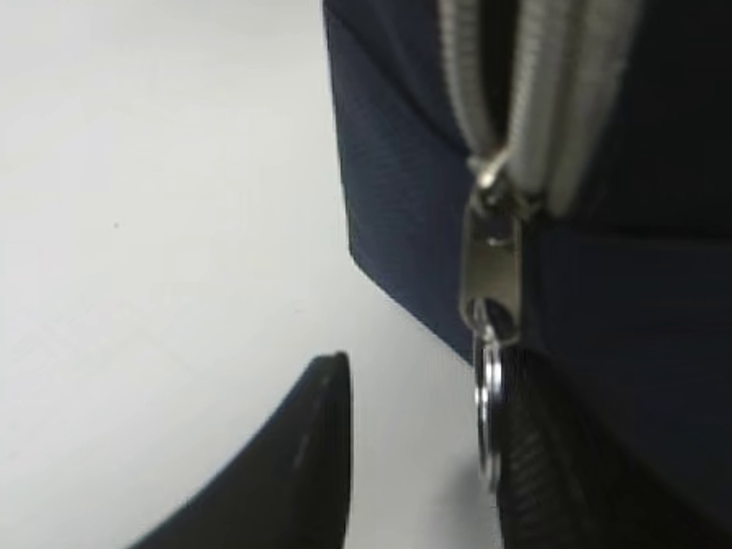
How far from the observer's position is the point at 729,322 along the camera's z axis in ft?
0.306

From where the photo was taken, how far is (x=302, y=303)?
0.709 ft

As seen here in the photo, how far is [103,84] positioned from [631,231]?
24.7cm

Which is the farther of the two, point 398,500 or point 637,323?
point 398,500

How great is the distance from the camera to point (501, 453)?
0.114 metres

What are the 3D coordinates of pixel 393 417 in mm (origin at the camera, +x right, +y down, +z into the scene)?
(7, 33, 191)

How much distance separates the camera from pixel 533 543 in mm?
96

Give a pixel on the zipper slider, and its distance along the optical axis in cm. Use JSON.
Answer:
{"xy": [492, 263], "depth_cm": 10.0}

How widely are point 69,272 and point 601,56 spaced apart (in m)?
0.204

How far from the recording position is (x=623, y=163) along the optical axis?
0.076 metres

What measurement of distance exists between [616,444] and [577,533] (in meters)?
0.019

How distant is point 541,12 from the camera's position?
0.210 ft

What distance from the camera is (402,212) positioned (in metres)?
0.144

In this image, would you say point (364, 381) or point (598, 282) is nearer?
point (598, 282)

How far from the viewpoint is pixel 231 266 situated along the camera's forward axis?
22.9cm

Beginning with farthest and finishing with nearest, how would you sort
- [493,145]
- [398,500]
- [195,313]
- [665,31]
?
[195,313] → [398,500] → [493,145] → [665,31]

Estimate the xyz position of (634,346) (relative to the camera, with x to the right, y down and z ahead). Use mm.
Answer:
(35, 9, 103)
